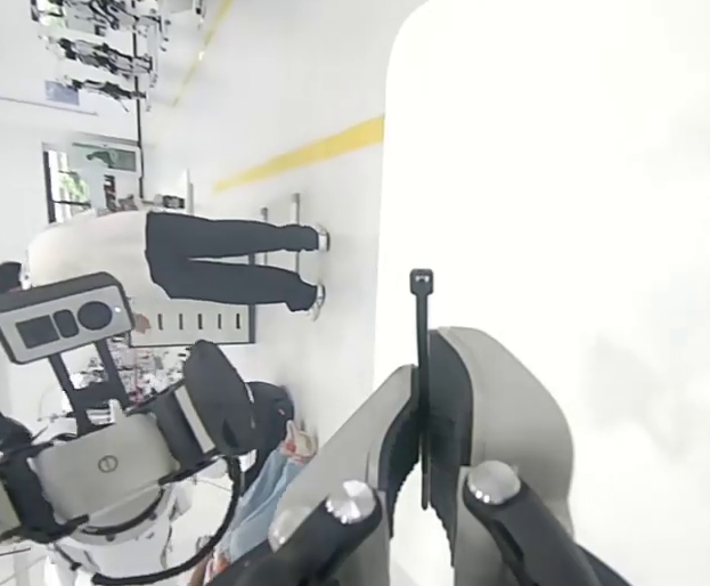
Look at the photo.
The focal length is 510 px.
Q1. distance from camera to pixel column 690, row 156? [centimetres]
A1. The depth is 26.3 centimetres.

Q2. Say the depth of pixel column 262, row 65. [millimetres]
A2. 3567 millimetres.

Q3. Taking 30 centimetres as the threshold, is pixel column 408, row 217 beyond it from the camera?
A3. yes

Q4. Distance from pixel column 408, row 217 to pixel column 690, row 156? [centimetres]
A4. Best guess: 30.6 centimetres.

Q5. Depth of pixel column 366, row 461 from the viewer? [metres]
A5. The depth is 0.096 metres.

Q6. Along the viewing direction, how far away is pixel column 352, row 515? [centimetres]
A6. The depth is 7.9 centimetres.

